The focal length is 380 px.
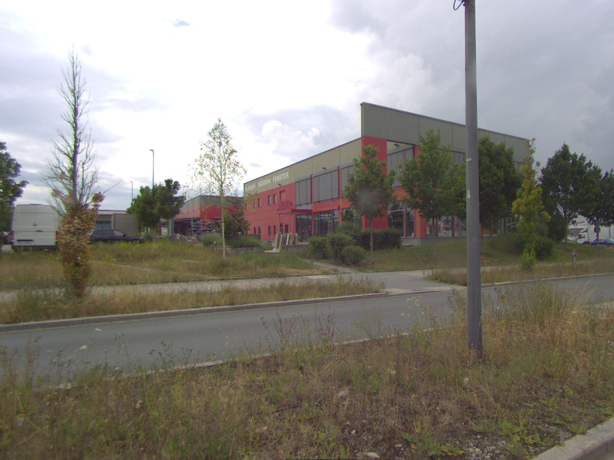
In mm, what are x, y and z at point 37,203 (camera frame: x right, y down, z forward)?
(-13325, -1263, 19413)

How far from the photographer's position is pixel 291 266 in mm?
17904

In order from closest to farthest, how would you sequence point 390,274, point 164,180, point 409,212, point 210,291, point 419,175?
point 210,291
point 390,274
point 419,175
point 164,180
point 409,212

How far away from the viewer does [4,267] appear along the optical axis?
14.5 metres

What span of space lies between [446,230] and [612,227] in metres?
42.5

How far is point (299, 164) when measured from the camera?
53.1m

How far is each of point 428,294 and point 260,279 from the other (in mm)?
5223

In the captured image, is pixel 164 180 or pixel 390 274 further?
pixel 164 180

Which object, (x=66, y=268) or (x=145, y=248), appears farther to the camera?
(x=145, y=248)

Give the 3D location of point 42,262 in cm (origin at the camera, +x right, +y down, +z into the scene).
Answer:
(-1063, 127, 1576)

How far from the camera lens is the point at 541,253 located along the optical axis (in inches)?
1082

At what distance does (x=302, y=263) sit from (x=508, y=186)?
15429 millimetres

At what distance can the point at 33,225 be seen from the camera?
759 inches

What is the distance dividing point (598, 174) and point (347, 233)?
29983 mm

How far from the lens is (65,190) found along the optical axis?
865 centimetres

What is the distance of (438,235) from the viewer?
34.4m

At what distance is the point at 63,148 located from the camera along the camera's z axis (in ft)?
27.5

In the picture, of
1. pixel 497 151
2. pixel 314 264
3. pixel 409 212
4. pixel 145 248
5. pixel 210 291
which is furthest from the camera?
pixel 409 212

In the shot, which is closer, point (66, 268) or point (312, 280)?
point (66, 268)

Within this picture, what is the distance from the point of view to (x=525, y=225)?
17079 millimetres

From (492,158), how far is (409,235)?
10849 millimetres

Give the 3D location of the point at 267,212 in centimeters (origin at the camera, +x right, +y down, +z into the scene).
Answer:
(-646, -272, 6313)

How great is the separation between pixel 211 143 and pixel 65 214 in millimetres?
8855
